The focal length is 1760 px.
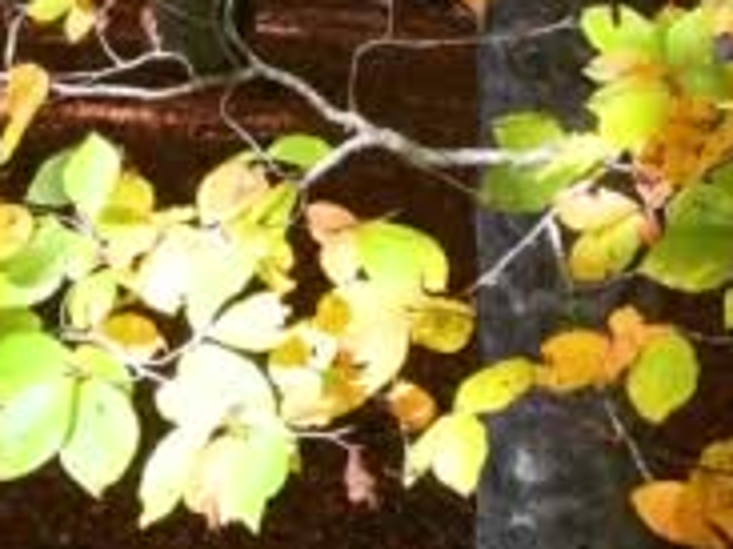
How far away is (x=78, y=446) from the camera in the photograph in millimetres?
1636

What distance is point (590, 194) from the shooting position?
2.04 meters

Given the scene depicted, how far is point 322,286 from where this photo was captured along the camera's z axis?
8.05 m

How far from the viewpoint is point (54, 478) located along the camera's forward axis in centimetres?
636

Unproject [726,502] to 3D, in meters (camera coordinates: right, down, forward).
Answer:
(0.41, 0.26, 2.13)

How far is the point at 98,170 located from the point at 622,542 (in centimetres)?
342

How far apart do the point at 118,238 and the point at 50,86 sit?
0.36 metres

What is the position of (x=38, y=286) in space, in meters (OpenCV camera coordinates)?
(-0.35, 0.01, 1.85)

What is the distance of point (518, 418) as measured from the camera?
15.8 ft

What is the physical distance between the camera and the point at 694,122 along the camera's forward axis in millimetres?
1967

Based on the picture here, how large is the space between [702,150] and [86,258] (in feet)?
2.21

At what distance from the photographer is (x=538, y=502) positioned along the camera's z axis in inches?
194

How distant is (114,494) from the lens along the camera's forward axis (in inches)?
252

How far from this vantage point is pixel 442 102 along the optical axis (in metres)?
11.4

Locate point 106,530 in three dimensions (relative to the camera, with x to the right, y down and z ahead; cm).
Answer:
(-92, 90, 618)
